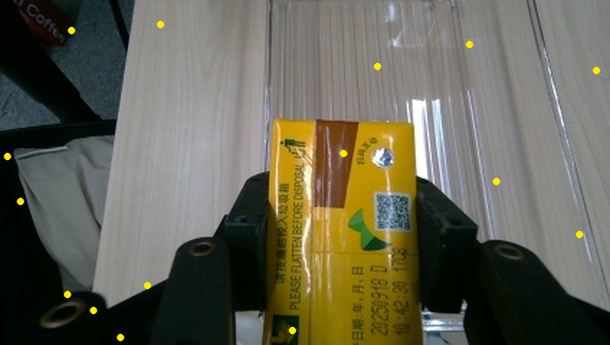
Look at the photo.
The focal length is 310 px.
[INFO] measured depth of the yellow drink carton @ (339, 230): 7.8 centimeters.
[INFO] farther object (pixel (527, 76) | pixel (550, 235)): Pixel (527, 76).
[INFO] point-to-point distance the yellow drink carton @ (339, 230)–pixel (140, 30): 28.1 centimeters.
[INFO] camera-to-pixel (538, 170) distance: 23.8 centimeters.
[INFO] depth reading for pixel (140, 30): 27.0 centimeters.
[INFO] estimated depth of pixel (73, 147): 34.7 centimeters.
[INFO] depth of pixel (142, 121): 24.7 centimeters.
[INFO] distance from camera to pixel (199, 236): 22.3 centimeters.
